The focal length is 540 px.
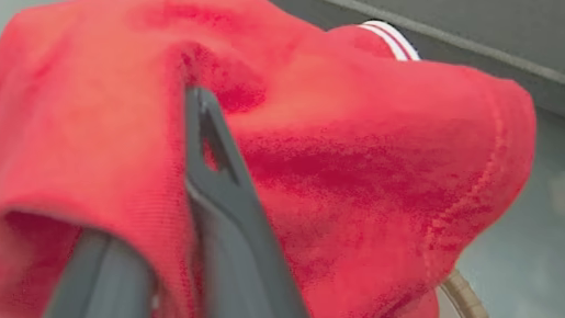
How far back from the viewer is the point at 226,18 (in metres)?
0.123

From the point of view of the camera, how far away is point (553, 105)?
44.6 centimetres

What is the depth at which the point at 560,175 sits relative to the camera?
1.632ft

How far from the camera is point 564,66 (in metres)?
0.386

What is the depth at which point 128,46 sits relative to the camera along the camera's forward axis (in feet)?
0.338

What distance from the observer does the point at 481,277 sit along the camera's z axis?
1.495 ft
